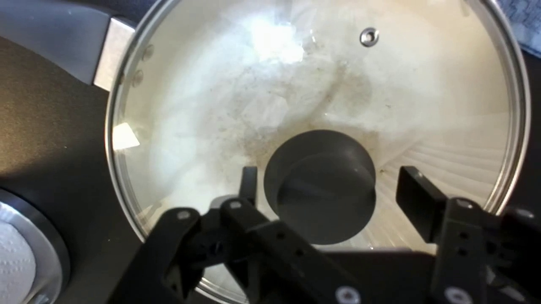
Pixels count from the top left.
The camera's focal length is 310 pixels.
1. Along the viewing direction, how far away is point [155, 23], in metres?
~0.180 m
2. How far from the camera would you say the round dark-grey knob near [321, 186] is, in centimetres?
~16.9 cm
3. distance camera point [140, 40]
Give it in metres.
~0.181 m
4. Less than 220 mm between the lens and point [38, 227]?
Nope
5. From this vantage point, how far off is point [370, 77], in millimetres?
~203 mm
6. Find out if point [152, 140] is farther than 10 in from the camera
Nope
